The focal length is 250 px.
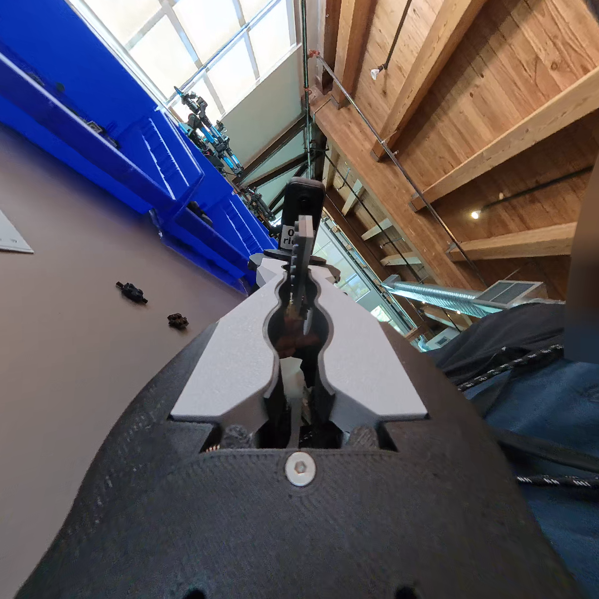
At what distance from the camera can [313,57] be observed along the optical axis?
409.0 cm

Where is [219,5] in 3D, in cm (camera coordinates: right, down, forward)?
(-83.9, -308.5, 263.4)

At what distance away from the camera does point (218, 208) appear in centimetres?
65.0

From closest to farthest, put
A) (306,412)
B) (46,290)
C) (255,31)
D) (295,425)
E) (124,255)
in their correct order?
(46,290) → (124,255) → (295,425) → (306,412) → (255,31)

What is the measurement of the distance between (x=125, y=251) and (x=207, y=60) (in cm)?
405.3

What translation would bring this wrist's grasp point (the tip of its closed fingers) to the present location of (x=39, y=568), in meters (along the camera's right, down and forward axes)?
(-0.044, 0.062, -0.110)

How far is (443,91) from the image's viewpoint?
3.011 metres

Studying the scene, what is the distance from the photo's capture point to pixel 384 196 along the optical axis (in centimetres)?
484.6

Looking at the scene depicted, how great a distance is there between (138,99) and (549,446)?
0.720 meters

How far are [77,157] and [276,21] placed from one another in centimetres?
448.8

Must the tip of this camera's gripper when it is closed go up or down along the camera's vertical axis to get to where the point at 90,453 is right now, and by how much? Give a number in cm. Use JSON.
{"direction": "down", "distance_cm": 9.2}

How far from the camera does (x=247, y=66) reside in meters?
3.470

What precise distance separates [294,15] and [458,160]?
113.29 inches

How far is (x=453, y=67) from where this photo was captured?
2.729 m

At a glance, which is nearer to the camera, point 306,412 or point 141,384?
point 141,384

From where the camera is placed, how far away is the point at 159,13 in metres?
2.347

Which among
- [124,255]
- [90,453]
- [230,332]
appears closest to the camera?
[230,332]

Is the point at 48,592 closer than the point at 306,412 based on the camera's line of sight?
Yes

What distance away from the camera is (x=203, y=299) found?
340mm

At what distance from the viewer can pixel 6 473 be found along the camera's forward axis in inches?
3.81

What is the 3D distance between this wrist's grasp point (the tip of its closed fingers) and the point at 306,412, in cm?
29.2

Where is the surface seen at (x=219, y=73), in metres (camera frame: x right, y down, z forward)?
(-1.042, -2.947, 3.272)

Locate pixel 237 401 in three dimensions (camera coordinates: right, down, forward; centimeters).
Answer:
(-1.7, 2.7, 6.7)

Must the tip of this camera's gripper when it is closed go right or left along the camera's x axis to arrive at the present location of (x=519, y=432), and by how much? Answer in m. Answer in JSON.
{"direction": "right", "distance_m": 0.171}

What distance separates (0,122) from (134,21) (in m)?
3.362

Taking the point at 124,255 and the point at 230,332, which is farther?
the point at 124,255

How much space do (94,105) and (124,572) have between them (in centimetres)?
63.9
